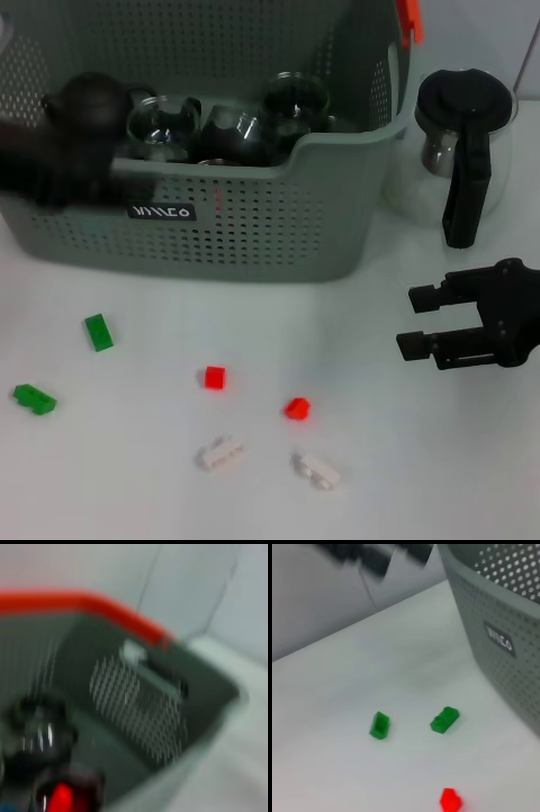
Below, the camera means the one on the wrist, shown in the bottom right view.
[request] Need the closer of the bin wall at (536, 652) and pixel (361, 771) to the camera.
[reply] the bin wall at (536, 652)
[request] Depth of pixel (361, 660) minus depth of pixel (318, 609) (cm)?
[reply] -13.3 centimetres
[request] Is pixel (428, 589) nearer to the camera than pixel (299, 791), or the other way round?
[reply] pixel (299, 791)
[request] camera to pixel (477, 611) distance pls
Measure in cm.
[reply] 39.5 centimetres
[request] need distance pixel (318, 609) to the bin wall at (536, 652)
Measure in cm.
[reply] 56.5 centimetres
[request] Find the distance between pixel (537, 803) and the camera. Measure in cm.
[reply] 34.3 centimetres
